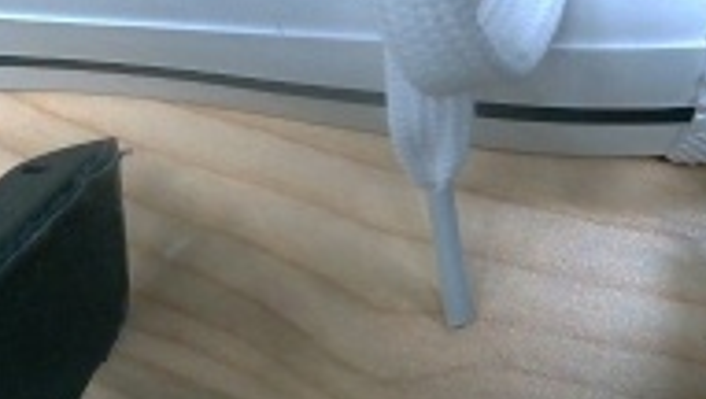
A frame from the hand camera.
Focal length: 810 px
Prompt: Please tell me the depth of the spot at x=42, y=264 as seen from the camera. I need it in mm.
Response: 73 millimeters.

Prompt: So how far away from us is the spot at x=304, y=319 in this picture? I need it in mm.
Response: 103 millimeters.

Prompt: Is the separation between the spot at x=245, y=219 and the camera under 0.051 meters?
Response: No.

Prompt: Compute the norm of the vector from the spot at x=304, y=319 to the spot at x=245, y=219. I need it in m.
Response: 0.016 meters.

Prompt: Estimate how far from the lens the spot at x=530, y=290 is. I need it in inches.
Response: 4.1 inches.

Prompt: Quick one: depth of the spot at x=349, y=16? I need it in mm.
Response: 90 millimeters.

